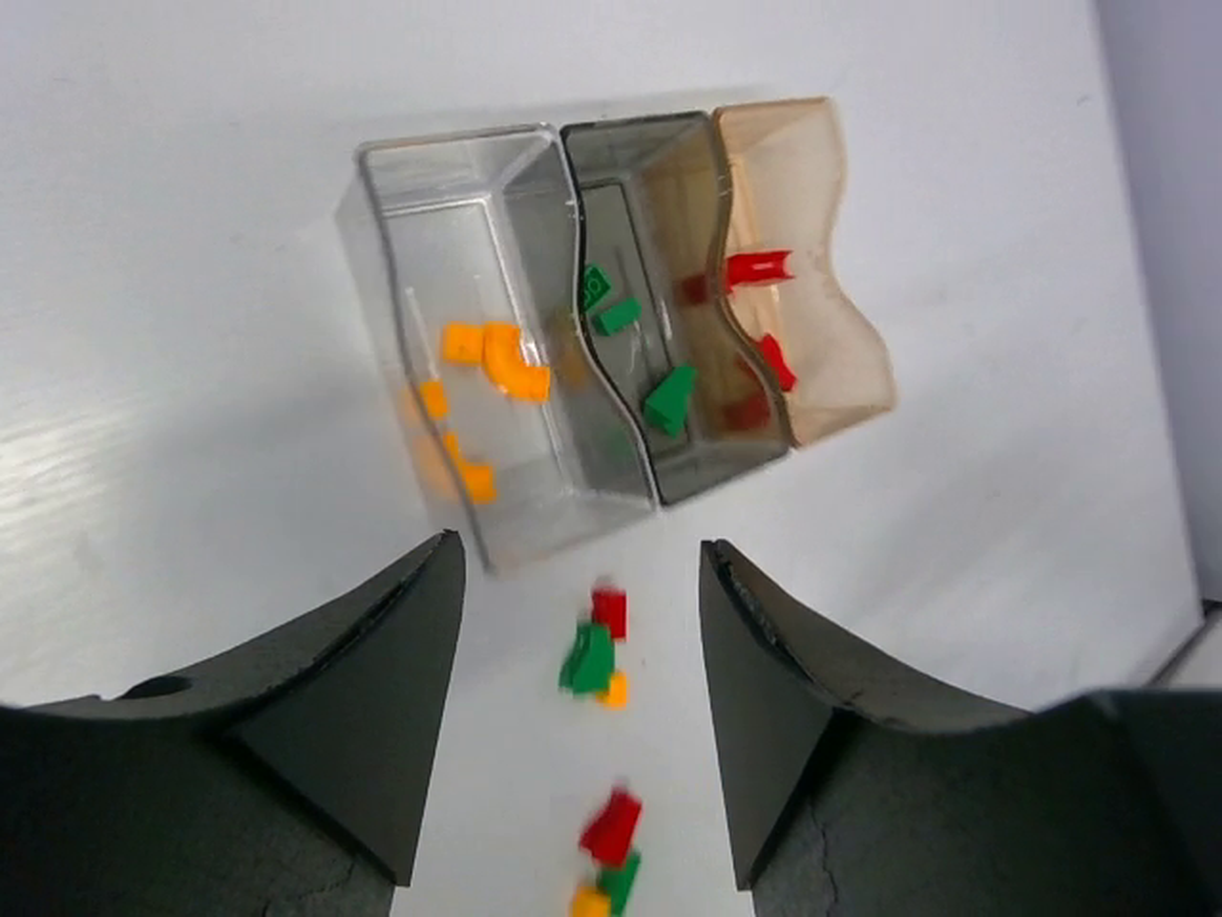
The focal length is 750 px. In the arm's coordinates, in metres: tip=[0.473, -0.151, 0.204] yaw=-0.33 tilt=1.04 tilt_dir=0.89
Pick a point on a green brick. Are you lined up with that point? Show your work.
Green brick: at (600, 285)
Going straight down, the gripper lands at: (365, 527)
Error right in the picture ≈ 0.105 m
Error up in the picture ≈ 0.117 m
Picture right, in the arm's axes = (cos(yaw), sin(yaw)) = (cos(-0.33), sin(-0.33)) = (0.946, -0.324)
Picture up, in the arm's axes = (-sin(yaw), cos(yaw)) = (0.324, 0.946)
Move = error right · picture right + error up · picture up = 0.105 · (0.946, -0.324) + 0.117 · (0.324, 0.946) = (0.137, 0.077) m
Goal = tip + move = (0.473, -0.151) + (0.137, 0.077) = (0.610, -0.074) m
Length of the move = √(0.137² + 0.077²) = 0.157 m
Lined up (within 0.02 m)? 0.157 ≥ 0.02, so no
